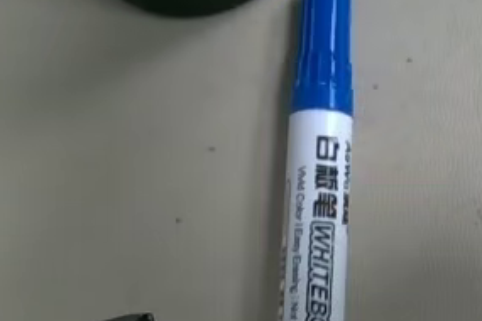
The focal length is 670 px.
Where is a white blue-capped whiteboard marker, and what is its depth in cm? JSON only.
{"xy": [315, 276], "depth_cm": 13.1}
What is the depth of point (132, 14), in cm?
15.4
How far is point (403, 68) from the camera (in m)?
0.14
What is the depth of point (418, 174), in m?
0.14
